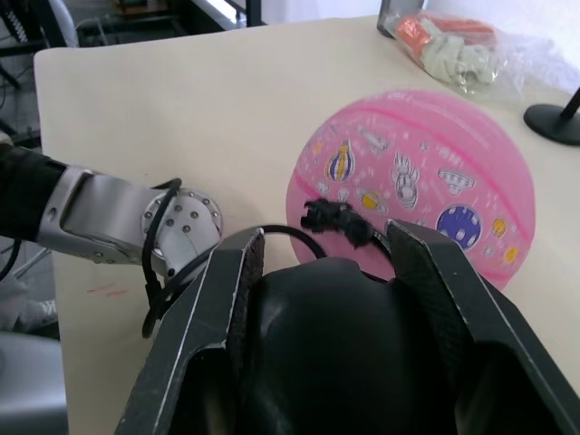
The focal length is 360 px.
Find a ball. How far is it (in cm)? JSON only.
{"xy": [420, 158], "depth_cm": 20.2}
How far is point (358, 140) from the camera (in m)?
0.219
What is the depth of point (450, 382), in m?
0.062
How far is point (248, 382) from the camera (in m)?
0.064
